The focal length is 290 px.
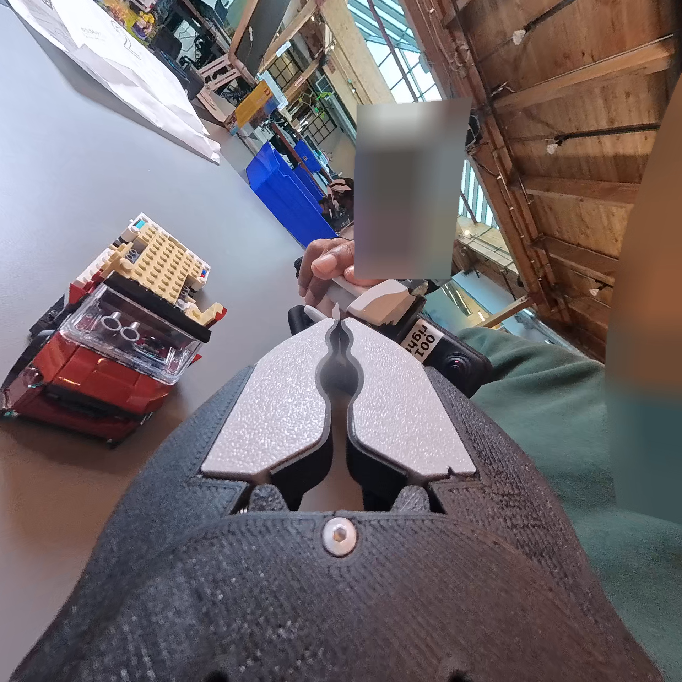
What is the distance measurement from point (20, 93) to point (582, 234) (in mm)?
5858

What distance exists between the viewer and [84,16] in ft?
1.051

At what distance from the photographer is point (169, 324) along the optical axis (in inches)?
5.35

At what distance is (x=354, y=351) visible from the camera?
10.4 cm

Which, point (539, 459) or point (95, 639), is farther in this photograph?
point (539, 459)

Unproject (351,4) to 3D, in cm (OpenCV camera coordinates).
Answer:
(16.3, -543.7, 461.7)

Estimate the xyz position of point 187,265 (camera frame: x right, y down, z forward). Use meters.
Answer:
(-0.129, -0.063, 0.240)

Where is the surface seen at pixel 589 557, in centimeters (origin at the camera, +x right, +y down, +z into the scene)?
(16.7, 14.5, 19.2)

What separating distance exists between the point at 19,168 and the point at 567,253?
6.099 meters

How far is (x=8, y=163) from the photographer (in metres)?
0.180

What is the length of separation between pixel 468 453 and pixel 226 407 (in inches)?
2.53

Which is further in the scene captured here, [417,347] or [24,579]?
[417,347]

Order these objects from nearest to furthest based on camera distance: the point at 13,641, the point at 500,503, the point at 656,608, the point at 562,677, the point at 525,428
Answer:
the point at 562,677 → the point at 500,503 → the point at 13,641 → the point at 656,608 → the point at 525,428

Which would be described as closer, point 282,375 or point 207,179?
point 282,375

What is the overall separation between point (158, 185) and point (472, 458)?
1.290 ft

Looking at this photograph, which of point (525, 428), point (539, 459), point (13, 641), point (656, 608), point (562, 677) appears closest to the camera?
point (562, 677)

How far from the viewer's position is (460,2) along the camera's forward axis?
3.366 m

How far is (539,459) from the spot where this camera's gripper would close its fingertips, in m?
0.235

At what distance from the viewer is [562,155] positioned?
12.335 feet

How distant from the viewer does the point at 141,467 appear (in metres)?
0.145

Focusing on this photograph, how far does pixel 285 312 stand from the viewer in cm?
40.3

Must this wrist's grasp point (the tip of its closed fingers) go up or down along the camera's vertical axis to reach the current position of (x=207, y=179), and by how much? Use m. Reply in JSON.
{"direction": "up", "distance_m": 0.243}

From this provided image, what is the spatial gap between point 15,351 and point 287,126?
590.2 centimetres

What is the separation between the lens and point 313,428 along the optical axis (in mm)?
74

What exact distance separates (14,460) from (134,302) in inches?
2.91

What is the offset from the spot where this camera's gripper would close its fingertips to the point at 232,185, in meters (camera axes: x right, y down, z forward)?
(-0.200, -0.279, 0.385)

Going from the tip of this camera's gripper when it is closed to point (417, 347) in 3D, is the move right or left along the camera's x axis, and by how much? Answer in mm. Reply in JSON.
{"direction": "right", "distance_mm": 74}
